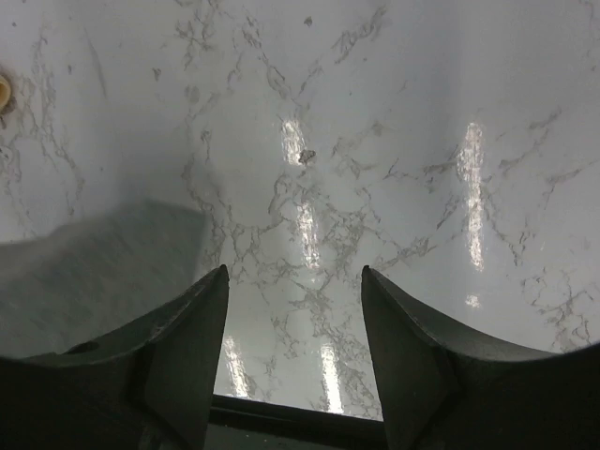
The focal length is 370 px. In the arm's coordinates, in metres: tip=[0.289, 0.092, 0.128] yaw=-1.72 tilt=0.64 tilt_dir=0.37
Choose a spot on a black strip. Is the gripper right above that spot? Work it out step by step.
Black strip: pixel (342, 431)
Where the gripper would land: (352, 205)
Offset right in the picture ≈ -0.002 m
Offset up in the picture ≈ -0.216 m
Picture right, in the arm's axes = (cos(yaw), sin(yaw)) = (cos(-1.72), sin(-1.72)) = (-0.149, -0.989)
Picture up, in the arm's axes = (-sin(yaw), cos(yaw)) = (0.989, -0.149)
Move = offset right · picture right + offset up · picture up = -0.002 · (-0.149, -0.989) + (-0.216) · (0.989, -0.149) = (-0.213, 0.034) m
Target = tip + move = (0.289, 0.092) + (-0.213, 0.034) = (0.076, 0.126) m
Distance to move = √((-0.213)² + 0.034²) = 0.216 m
Lined up (within 0.02 m)? 0.216 ≥ 0.02, so no
